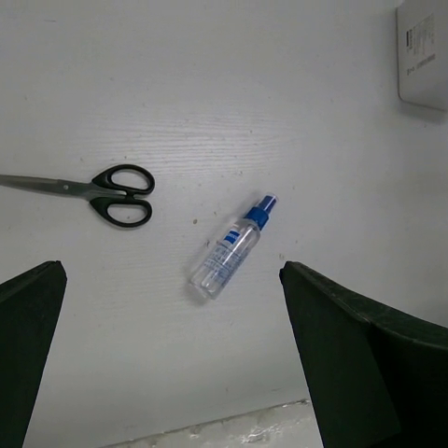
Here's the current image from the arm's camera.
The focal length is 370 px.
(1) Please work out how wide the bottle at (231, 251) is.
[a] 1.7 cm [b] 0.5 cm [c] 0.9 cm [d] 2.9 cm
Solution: d
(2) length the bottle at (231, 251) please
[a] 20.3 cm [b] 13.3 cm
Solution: b
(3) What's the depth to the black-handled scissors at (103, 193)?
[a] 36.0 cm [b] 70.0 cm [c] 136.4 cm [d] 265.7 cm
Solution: a
